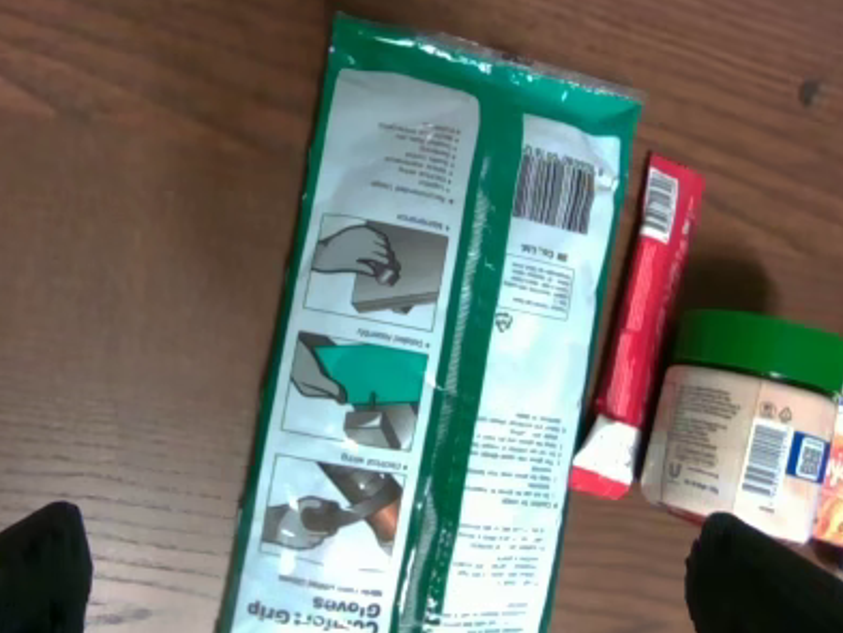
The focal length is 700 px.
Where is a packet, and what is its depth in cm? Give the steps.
Pixel: (395, 556)
Edge pixels: (272, 349), (580, 409)
Apparent size = sqrt((580 - 272)**2 + (409 - 349)**2) = 314 px
Actual size ~ 13.1 cm
Depth = focal length * actual size / apparent size = 700 * 13.1 / 314 = 29.2 cm
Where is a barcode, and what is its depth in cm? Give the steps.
Pixel: (556, 177)
Edge pixels: (546, 224), (564, 156)
Apparent size = sqrt((564 - 546)**2 + (224 - 156)**2) = 70 px
Actual size ~ 3.0 cm
Depth = focal length * actual size / apparent size = 700 * 3.0 / 70 = 30.0 cm
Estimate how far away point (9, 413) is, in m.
0.254
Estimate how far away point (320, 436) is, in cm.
26.3
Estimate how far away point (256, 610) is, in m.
0.260
